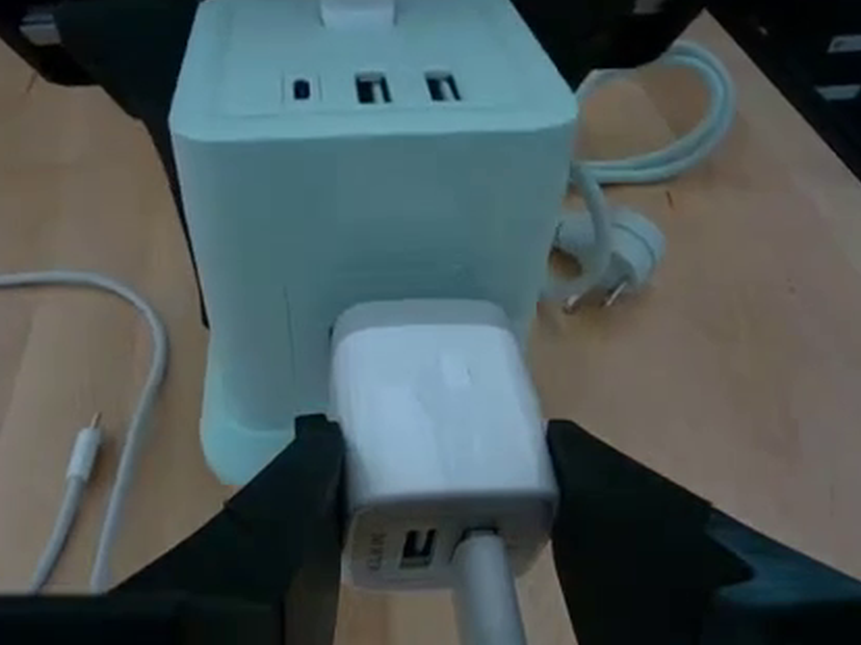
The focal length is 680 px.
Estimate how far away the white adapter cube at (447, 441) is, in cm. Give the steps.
Real size ≈ 2.8 cm
Endpoints: (348, 448), (543, 436)
Size in pixels = sqrt((543 - 348)^2 + (448 - 436)^2) = 195 px
Depth = focal length * real size / size in pixels = 680 * 2.8 / 195 = 9.8 cm
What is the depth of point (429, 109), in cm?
9.7
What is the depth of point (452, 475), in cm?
9.1
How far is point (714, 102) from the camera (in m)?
0.314
